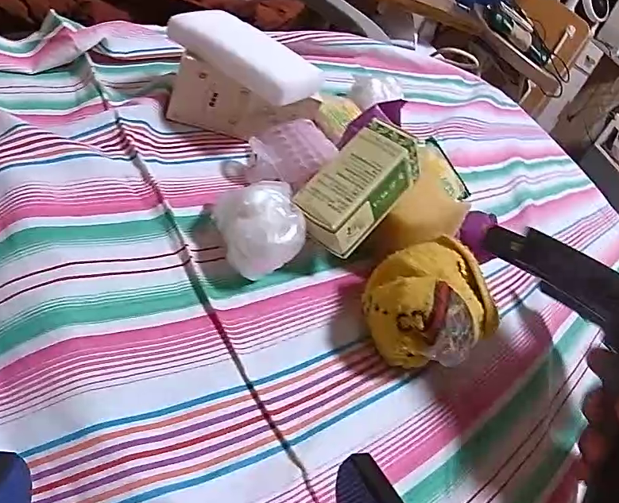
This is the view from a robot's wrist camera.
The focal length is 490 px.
Q1. Hey, which is nearer the camera, the spot at <228, 284> or the spot at <102, 32>?
A1. the spot at <228, 284>

Q2. Is the spot at <96, 137> or the spot at <154, 321> the nearer one?
A2. the spot at <154, 321>

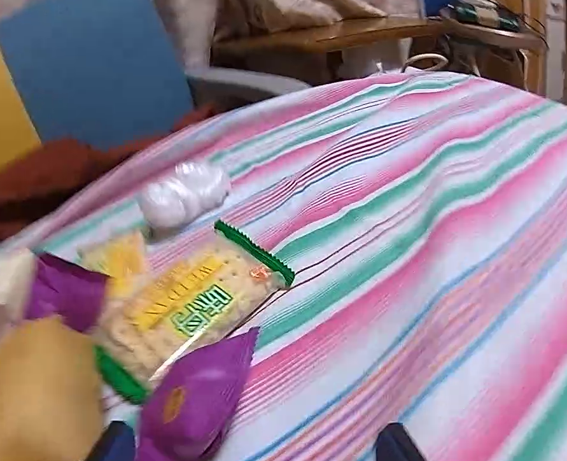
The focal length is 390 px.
Q3. Hey, which is nearer the camera, the spot at <181, 201> or the spot at <475, 78>?
A3. the spot at <181, 201>

Q4. Is the spot at <211, 318> or the spot at <385, 125> the nearer one?
A4. the spot at <211, 318>

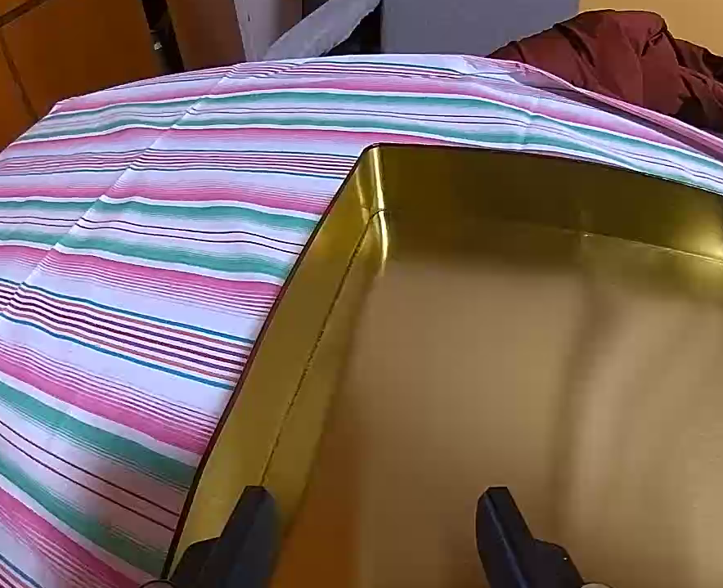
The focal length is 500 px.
Q5. Hey, which is nearer the camera, the spot at <497, 506> or the spot at <177, 103>?
A5. the spot at <497, 506>

Q6. Is the spot at <251, 408> or the spot at <51, 126> the nearer one?
A6. the spot at <251, 408>

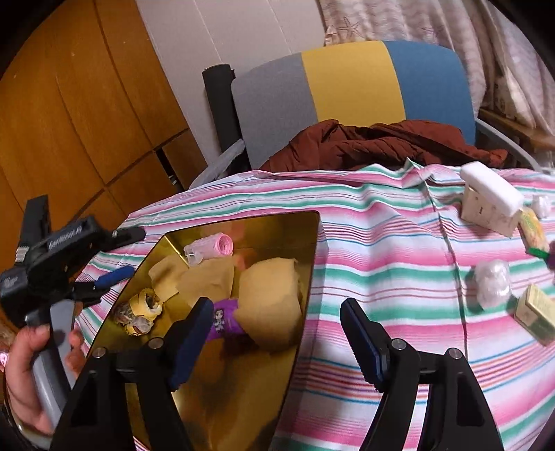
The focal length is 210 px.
Q7. Hey, which is nearer the camera, the spot at <224, 256> or the spot at <390, 153>?
A7. the spot at <224, 256>

Q8. Is the spot at <182, 153> or the spot at <302, 265> the nearer one?
A8. the spot at <302, 265>

